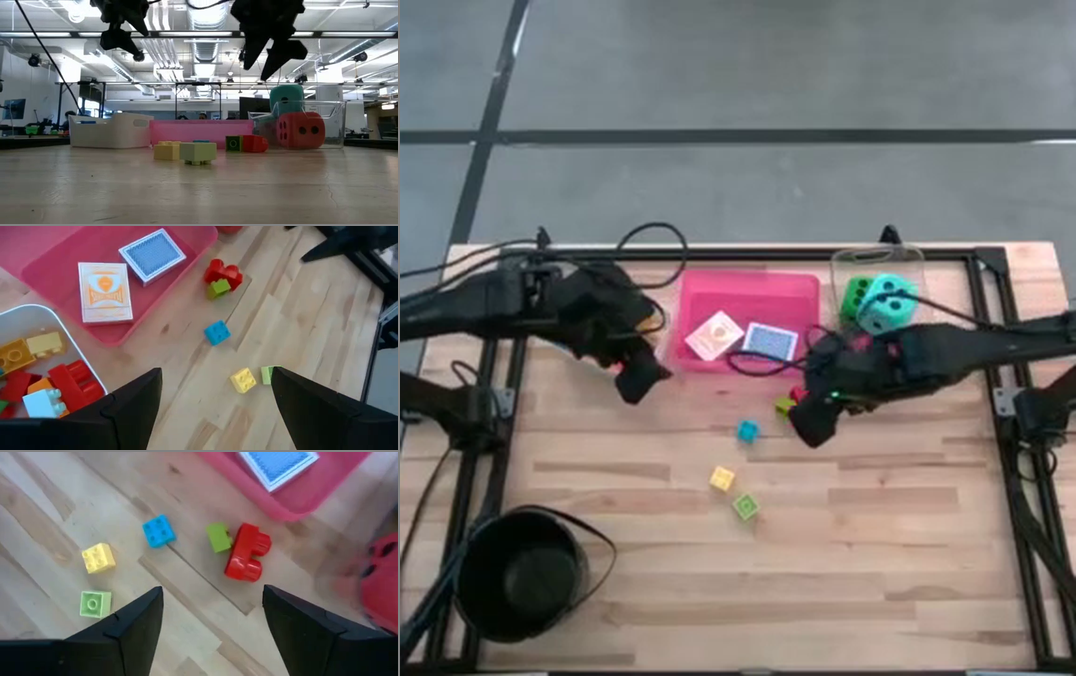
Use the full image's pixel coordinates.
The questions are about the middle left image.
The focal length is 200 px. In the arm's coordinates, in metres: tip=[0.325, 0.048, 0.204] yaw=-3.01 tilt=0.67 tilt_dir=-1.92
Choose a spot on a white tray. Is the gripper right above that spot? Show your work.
White tray: at (26, 325)
Going straight down, the gripper lands at: (158, 384)
Gap right in the picture ≈ -0.161 m
Gap up in the picture ≈ 0.064 m
Picture right, in the arm's axes = (cos(yaw), sin(yaw)) = (cos(-3.01), sin(-3.01)) = (-0.991, -0.131)
Picture up, in the arm's axes = (-sin(yaw), cos(yaw)) = (0.131, -0.991)
Move = gap right · picture right + gap up · picture up = -0.161 · (-0.991, -0.131) + 0.064 · (0.131, -0.991) = (0.168, -0.042) m
New position = tip + move = (0.325, 0.048) + (0.168, -0.042) = (0.493, 0.006) m
Length of the move = √(0.168² + (-0.042)²) = 0.173 m
Lined up (within 0.02 m)? 0.173 ≥ 0.02, so no
